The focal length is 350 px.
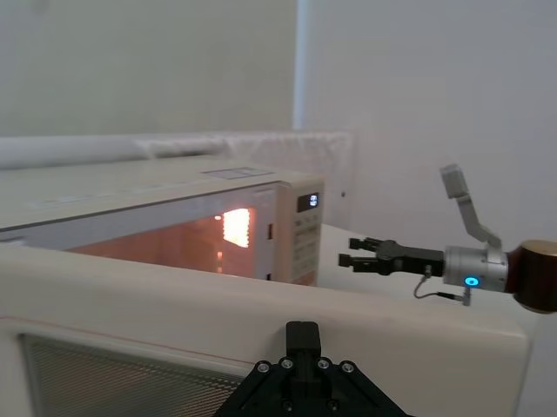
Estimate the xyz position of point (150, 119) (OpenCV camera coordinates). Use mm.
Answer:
(-271, -184, 708)

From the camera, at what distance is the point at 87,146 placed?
1.777ft

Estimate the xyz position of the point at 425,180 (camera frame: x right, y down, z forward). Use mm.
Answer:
(411, -82, 988)

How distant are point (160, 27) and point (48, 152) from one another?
0.352 metres

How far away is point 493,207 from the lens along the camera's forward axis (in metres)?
0.904

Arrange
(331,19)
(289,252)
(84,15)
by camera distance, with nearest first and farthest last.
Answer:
(289,252) → (84,15) → (331,19)

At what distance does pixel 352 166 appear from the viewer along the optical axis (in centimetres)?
112.4

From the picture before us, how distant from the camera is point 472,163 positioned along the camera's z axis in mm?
912

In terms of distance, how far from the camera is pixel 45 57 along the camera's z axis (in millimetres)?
548

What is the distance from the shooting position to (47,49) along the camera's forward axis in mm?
548

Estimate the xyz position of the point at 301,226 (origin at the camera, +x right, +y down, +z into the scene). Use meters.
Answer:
(0.029, 0.026, 0.500)

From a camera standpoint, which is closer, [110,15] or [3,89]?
[3,89]

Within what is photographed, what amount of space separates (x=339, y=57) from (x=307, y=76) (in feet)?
0.398

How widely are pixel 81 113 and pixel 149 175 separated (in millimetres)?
255

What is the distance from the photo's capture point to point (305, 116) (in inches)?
45.76

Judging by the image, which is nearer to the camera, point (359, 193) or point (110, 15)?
point (110, 15)

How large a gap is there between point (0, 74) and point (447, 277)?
716 mm

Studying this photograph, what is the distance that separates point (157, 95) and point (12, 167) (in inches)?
12.63

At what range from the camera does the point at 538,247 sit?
1.460ft

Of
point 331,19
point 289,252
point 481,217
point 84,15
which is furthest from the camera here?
point 331,19

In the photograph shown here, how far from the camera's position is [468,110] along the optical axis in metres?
0.893

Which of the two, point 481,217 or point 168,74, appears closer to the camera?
point 168,74

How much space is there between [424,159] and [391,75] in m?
0.260
